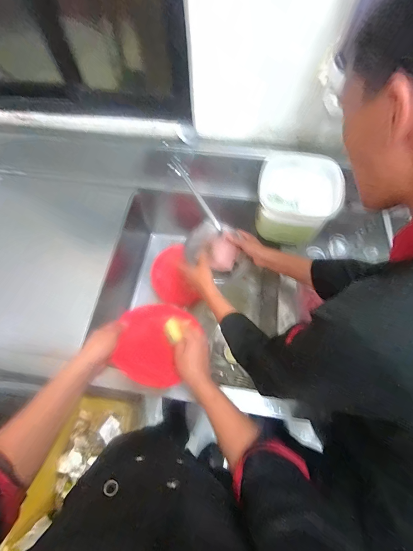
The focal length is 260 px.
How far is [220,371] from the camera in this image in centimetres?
91.8

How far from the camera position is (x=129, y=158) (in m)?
1.001

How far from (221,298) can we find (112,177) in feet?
2.397

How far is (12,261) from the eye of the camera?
0.960 m

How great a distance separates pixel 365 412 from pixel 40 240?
1.153m

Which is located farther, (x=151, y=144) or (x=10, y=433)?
(x=151, y=144)

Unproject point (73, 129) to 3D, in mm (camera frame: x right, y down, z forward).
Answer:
(-456, -502, 899)

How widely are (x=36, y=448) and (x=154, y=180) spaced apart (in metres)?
0.912

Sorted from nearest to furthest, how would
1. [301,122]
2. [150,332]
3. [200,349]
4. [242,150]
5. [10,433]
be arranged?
[10,433], [200,349], [150,332], [301,122], [242,150]

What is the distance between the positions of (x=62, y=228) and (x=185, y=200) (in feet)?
1.646

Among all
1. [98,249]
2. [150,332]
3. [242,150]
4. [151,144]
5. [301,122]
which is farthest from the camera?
[98,249]

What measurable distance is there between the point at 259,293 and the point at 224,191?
1.378 ft

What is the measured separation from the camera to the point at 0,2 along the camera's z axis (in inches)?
28.12

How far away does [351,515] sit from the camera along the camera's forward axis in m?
0.487

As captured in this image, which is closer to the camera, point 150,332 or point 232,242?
point 150,332

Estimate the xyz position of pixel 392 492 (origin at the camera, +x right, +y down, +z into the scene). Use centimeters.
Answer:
(32.5, 38.0, 45.8)

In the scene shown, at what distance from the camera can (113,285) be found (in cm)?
101.7

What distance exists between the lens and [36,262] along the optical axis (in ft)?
3.295

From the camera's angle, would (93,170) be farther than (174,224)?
No

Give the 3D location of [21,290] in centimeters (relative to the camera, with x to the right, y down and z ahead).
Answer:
(-68.6, 5.4, 96.8)

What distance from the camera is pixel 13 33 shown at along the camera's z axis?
76.8cm

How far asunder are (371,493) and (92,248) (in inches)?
43.69

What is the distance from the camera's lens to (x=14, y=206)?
3.113 feet
